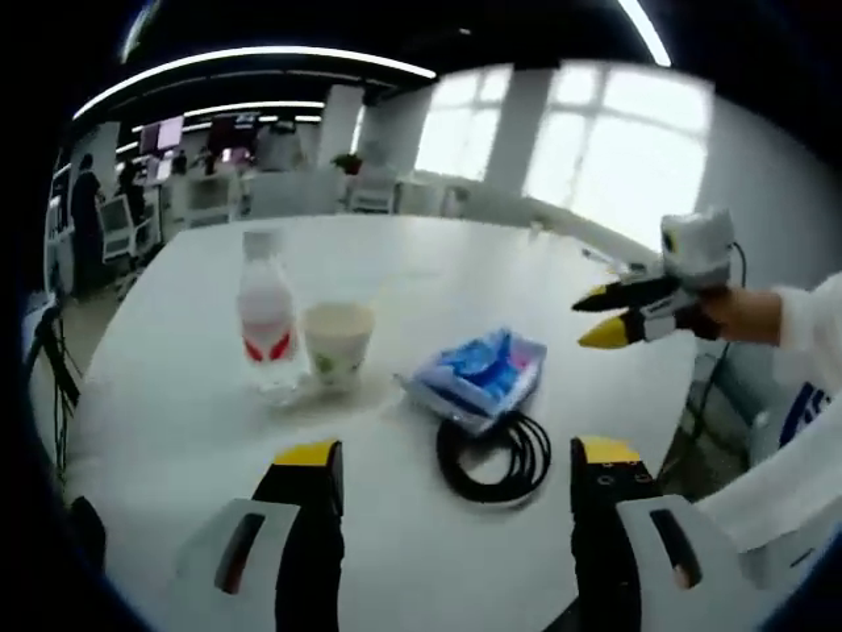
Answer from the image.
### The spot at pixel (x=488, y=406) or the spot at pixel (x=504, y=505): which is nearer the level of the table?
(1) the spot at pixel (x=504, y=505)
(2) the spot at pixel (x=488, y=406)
1

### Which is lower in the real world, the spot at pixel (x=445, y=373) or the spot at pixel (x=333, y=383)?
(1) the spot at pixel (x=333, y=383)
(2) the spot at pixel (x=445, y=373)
1

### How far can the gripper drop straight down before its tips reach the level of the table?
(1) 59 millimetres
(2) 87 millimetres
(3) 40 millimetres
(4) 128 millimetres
4

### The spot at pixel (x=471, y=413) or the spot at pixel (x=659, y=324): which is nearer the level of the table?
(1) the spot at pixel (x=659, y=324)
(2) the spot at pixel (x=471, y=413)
2

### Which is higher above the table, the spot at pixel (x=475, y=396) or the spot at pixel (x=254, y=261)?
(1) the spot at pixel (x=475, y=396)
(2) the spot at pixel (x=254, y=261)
2

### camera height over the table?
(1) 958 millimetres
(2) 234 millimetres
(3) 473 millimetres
2

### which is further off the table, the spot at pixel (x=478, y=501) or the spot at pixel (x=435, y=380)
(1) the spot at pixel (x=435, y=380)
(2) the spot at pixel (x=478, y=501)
1

